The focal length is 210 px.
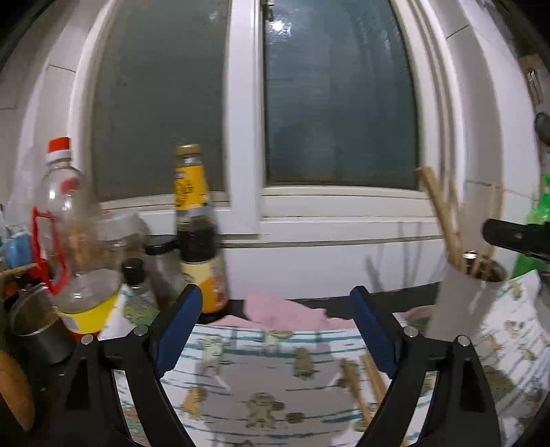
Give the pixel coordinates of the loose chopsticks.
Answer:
(356, 389)

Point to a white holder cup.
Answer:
[461,303]

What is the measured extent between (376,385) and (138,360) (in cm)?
22.6

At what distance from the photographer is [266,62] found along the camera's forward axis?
315 millimetres

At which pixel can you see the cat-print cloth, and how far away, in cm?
[275,389], 17.7 cm

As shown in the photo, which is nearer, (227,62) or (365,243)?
(227,62)

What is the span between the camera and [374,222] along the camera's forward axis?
12.64 inches

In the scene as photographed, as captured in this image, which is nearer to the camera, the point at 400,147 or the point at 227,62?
the point at 227,62

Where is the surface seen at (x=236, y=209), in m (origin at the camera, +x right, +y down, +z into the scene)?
(-0.054, -0.030, 0.312)

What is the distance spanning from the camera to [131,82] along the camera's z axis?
274mm

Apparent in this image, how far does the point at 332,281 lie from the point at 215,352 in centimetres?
21.6

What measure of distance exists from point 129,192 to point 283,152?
0.318 metres

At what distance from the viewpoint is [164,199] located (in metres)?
0.342

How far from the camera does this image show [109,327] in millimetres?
160

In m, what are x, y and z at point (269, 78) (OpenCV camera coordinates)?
(-0.007, -0.287, 0.328)

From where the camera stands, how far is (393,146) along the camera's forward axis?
351mm

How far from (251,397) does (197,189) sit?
247 millimetres

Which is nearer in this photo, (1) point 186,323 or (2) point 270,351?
(1) point 186,323

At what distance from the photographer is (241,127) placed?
27.2 centimetres

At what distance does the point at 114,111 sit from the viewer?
0.296m
